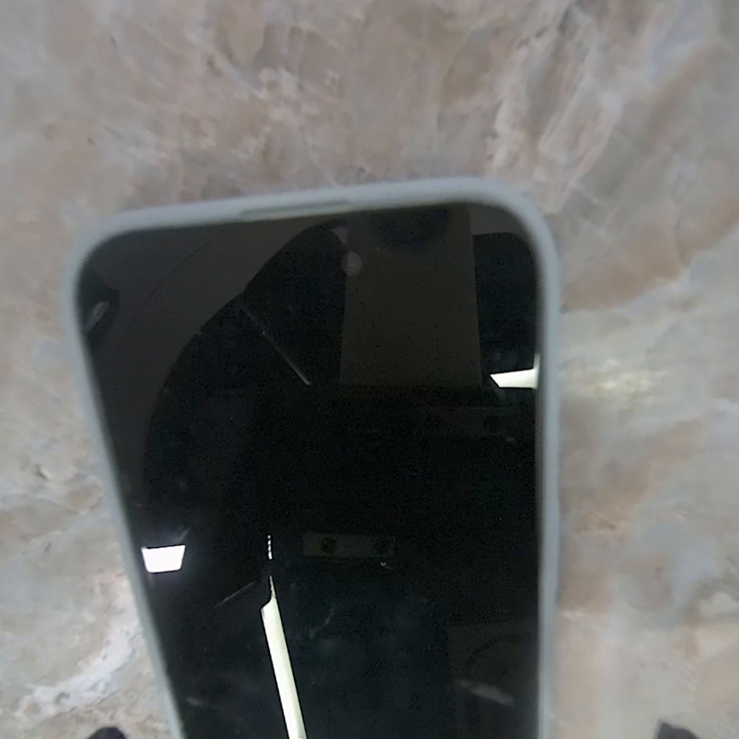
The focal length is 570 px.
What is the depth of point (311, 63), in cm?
8.5
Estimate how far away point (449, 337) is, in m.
0.096
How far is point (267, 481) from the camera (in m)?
0.105
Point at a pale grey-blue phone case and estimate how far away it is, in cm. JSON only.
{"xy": [317, 199], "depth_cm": 9.1}
